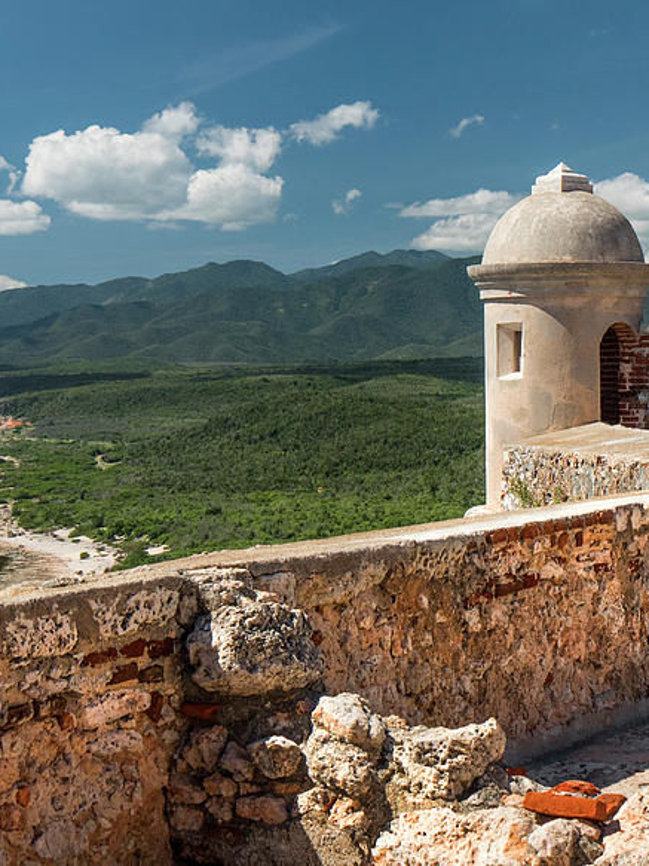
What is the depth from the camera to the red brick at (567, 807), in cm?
294.7
